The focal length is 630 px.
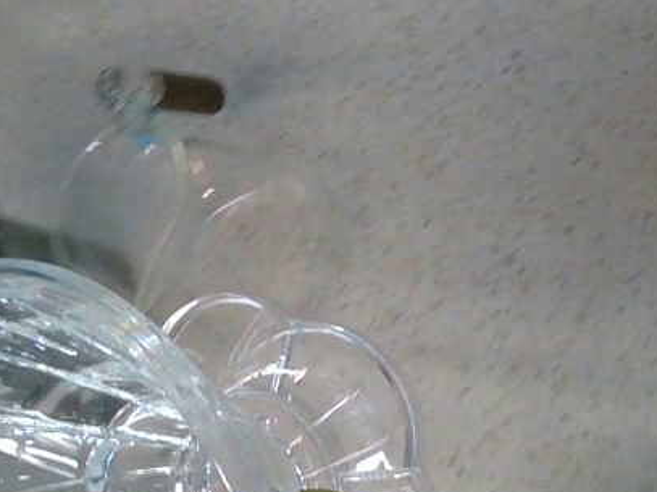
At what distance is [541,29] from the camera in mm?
323

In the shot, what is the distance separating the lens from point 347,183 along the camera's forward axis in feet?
1.14

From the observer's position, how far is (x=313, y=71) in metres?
0.38

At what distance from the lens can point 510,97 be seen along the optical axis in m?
0.32

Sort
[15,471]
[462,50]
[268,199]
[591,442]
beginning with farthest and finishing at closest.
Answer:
[268,199]
[462,50]
[591,442]
[15,471]

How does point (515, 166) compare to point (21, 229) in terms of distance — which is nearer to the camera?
point (515, 166)

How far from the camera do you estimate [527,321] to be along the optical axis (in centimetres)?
28.2

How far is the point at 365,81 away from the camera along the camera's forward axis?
36.3cm

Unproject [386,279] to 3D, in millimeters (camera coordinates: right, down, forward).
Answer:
(29, 17, 319)

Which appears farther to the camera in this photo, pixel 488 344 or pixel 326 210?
pixel 326 210

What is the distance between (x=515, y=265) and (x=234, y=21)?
0.837ft

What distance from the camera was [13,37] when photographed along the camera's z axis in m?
0.56

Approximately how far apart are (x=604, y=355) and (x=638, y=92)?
11.8 cm

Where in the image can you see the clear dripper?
[4, 412]

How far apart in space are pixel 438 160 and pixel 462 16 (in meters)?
0.08

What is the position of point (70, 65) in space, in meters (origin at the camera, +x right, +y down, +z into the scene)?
(-0.208, -0.145, 0.503)

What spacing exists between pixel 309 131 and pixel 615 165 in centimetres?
16.3

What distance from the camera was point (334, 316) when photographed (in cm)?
32.5
